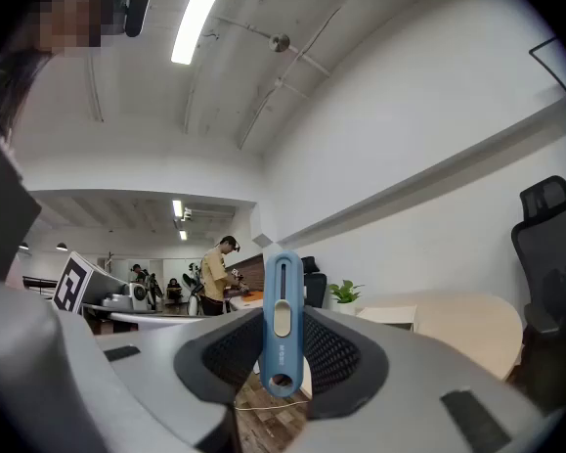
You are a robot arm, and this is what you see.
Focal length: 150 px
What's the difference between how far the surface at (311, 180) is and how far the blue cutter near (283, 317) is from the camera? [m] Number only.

1.43

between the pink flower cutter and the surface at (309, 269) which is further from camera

not in view

